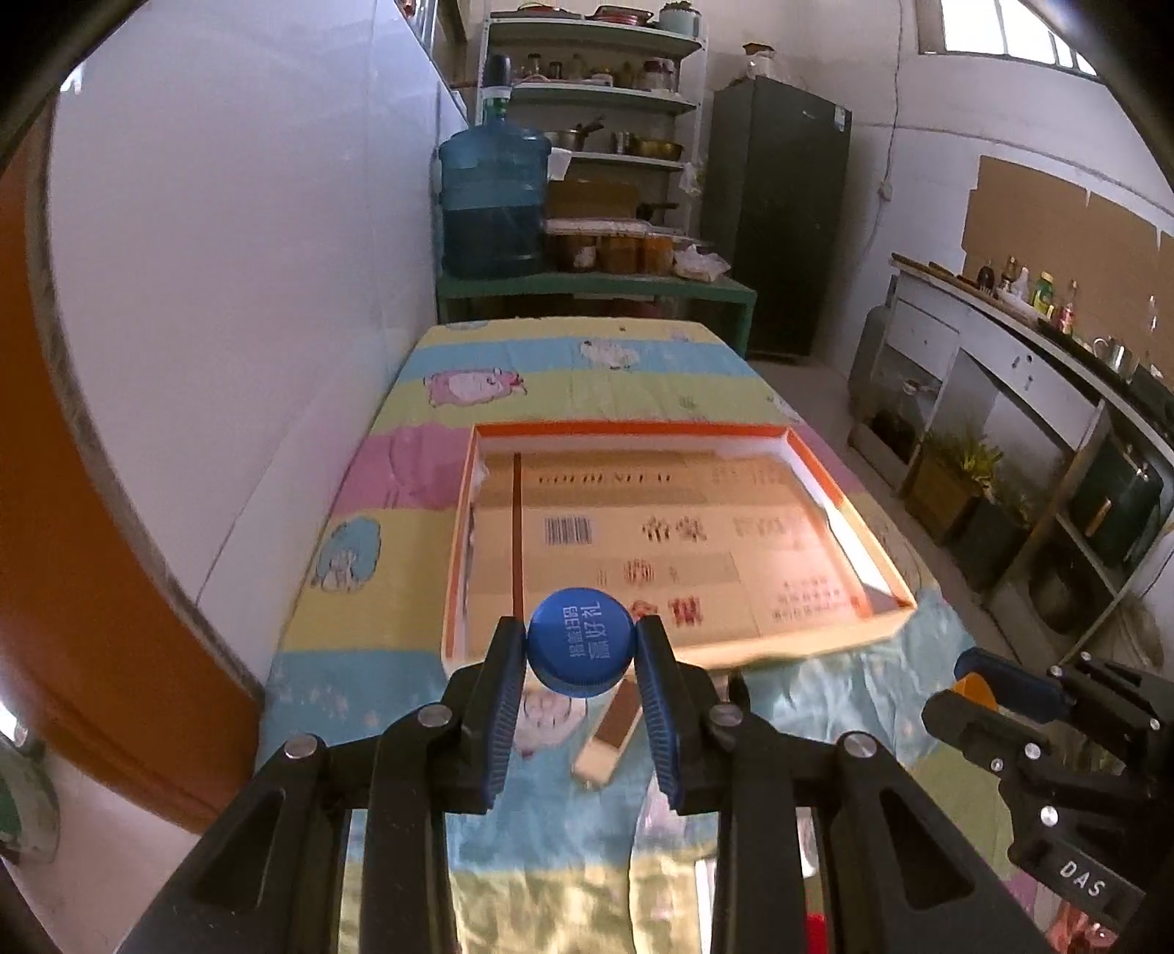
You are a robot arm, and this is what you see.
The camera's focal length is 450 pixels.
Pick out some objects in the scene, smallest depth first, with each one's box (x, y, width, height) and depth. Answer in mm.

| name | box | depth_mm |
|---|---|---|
| shallow cardboard box | [442, 422, 474, 249] | 277 |
| blue water jug | [440, 118, 111, 161] | 795 |
| green table | [437, 272, 319, 85] | 925 |
| green potted plant | [905, 431, 97, 114] | 995 |
| clear plastic bag | [674, 244, 57, 39] | 1005 |
| dark gray refrigerator | [701, 77, 150, 279] | 1435 |
| metal cooking pot | [544, 117, 60, 35] | 1515 |
| metal cooking pot | [627, 134, 57, 28] | 1550 |

